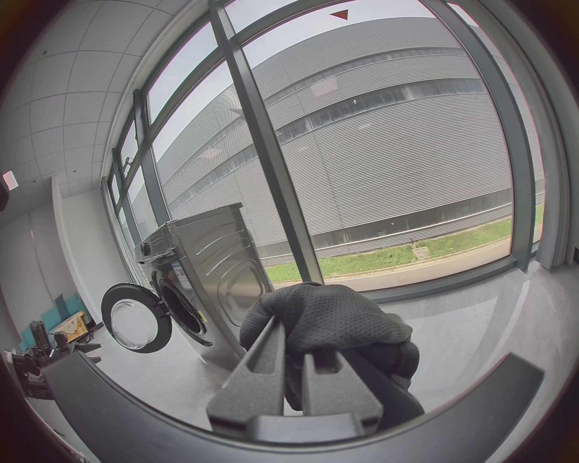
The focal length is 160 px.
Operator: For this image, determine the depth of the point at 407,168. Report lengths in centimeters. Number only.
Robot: 63.4
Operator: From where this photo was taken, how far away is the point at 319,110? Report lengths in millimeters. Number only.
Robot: 679
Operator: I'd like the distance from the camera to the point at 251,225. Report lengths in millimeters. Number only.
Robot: 1069
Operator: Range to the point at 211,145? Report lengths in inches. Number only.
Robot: 39.9
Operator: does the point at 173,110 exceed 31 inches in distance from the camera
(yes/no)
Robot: yes
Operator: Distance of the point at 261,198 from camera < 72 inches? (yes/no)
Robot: yes
